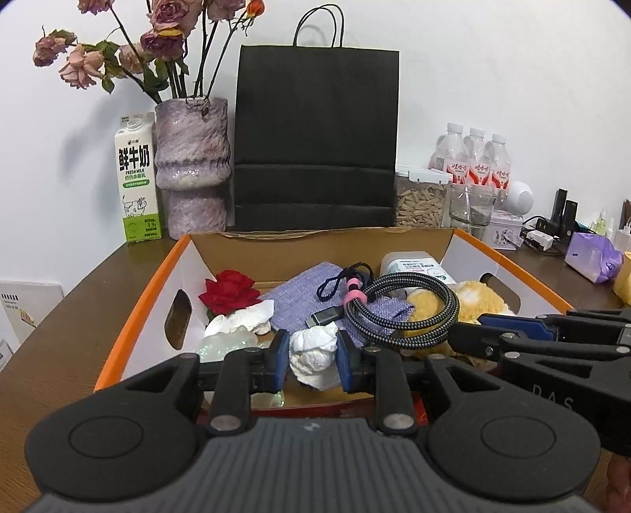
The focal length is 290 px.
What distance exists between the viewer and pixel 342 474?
0.143 ft

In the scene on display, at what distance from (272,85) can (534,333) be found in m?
0.443

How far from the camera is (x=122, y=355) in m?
0.129

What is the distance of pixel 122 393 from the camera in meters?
0.061

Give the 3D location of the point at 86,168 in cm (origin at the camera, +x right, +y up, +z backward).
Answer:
(-51.0, 21.5, -49.4)

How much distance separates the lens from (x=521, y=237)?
495 mm

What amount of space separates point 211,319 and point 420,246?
0.833ft

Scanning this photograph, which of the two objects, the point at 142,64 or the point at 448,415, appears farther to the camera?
the point at 142,64

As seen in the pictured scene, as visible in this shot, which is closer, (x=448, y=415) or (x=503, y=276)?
(x=448, y=415)

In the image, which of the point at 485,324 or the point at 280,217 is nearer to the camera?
the point at 485,324

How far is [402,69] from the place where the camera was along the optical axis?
1.526 ft

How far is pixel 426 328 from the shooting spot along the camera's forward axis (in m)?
0.188

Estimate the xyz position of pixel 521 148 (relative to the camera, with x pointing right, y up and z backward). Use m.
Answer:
(0.503, 0.278, -0.538)

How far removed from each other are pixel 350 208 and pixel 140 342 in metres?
0.378

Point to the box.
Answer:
(134, 315)

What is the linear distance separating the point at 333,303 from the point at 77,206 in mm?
661

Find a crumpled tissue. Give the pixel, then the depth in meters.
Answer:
(313, 355), 0.134 meters

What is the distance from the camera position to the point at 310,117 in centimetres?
40.7

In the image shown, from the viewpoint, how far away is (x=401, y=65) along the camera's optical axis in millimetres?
462
